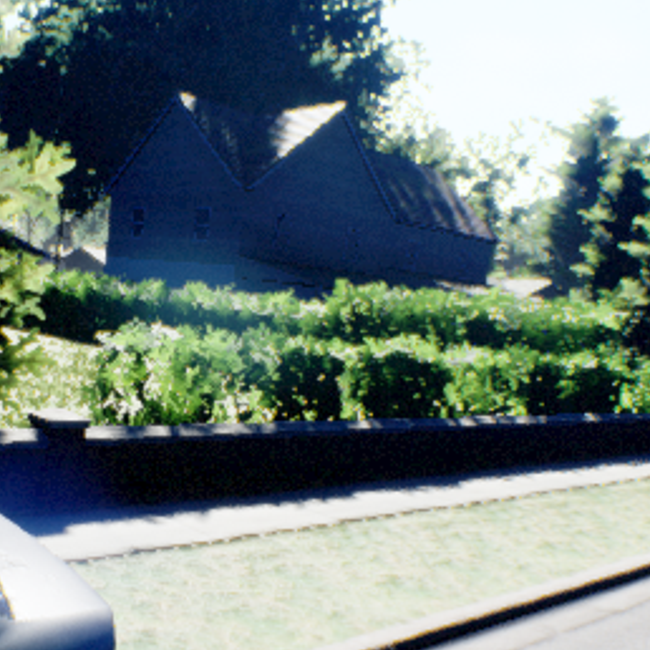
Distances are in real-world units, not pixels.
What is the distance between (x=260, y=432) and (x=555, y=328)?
1163 centimetres

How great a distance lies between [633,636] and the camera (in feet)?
22.6

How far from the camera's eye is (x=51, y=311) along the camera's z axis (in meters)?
30.3

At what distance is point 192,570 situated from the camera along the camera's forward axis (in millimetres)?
6210

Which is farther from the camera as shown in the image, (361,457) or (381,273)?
(381,273)

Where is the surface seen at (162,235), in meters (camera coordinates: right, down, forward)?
(-8.11, -4.32, 39.58)

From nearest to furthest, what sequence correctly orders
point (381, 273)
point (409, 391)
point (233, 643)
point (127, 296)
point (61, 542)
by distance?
point (233, 643), point (61, 542), point (409, 391), point (127, 296), point (381, 273)

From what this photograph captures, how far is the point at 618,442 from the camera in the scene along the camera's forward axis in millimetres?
16891

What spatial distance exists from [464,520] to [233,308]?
16769mm

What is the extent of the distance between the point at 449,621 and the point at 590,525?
4551mm

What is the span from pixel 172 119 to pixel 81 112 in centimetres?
1367

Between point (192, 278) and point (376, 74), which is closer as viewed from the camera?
point (192, 278)

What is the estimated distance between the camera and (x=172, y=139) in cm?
3949

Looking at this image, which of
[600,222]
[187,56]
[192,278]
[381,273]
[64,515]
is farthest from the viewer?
[600,222]

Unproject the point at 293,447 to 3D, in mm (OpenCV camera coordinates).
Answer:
(-420, 1502, 9823)

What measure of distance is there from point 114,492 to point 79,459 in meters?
0.63

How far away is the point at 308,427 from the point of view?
395 inches

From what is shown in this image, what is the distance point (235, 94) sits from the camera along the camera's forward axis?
54.9m

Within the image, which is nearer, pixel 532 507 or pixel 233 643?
pixel 233 643

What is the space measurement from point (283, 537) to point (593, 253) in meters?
64.1

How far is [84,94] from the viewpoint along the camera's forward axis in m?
48.6

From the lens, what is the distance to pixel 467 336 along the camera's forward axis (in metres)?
20.7

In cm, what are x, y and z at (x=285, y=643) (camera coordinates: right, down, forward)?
(-26, 210, 516)
